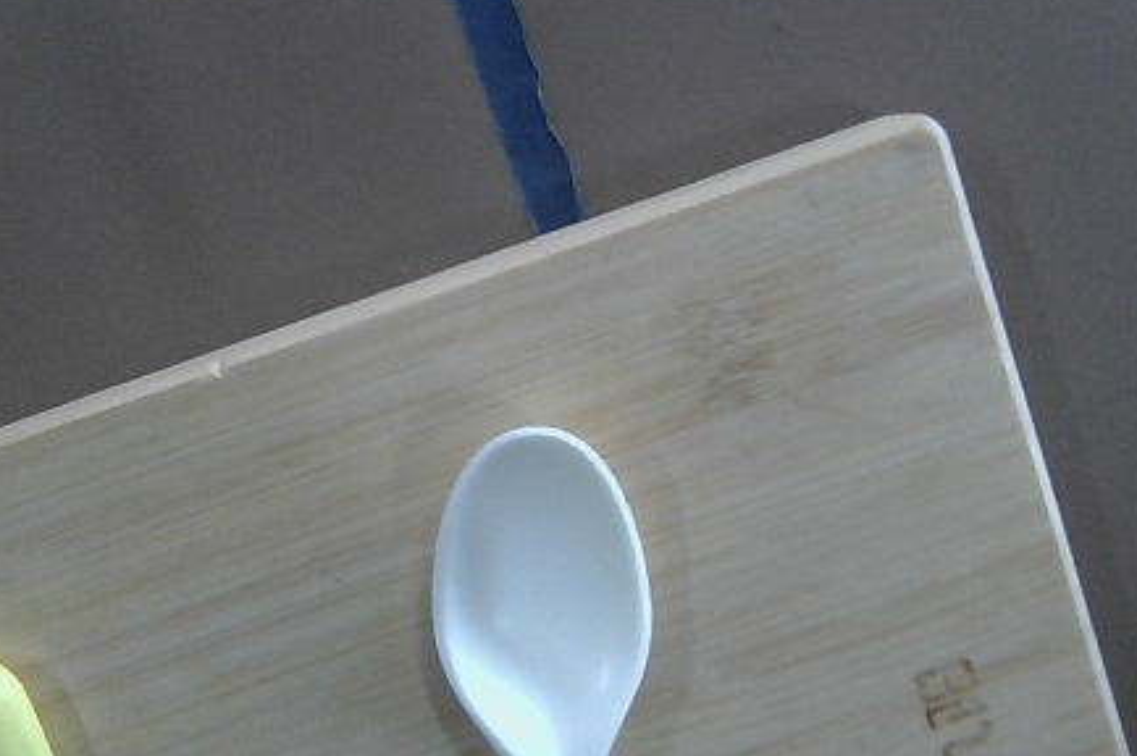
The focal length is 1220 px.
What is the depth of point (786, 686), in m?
0.20
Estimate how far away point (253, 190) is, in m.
0.20
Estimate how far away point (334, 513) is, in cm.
19.5
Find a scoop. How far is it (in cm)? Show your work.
Location: (539, 589)
Endpoints: (458, 696), (634, 696)
Apparent span = 634 − 458 = 176 px
Actual span ≈ 2.8 cm
Distance = focal length × actual span ÷ apparent span = 1220 × 2.8 ÷ 176 = 19.4 cm
